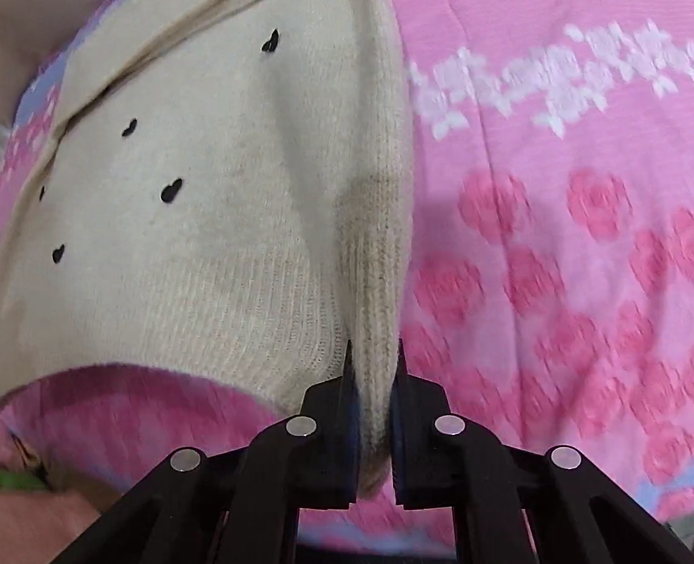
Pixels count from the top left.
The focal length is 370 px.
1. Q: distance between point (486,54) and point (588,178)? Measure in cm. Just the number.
9.3
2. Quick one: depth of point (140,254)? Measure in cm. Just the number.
18.5
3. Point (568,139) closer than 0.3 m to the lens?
yes
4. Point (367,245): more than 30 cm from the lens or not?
no
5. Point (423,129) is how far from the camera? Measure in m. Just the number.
0.182
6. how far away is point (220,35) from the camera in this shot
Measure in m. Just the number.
0.236
